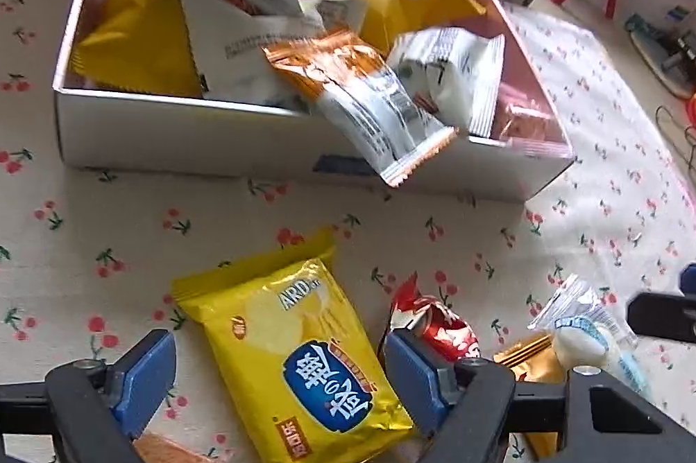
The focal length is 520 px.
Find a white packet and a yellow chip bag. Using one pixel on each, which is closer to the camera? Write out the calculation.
White packet: at (448, 68), depth ≈ 22.2 cm
Yellow chip bag: at (317, 403), depth ≈ 16.6 cm
Comparison: 16.6 < 22.2
Closer: yellow chip bag
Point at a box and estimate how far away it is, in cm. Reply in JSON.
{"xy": [120, 130], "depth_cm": 19.1}
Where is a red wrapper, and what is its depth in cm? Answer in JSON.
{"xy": [409, 312], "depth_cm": 20.5}
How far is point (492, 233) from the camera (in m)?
0.256
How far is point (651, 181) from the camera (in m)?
0.342
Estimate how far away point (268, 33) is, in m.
0.200
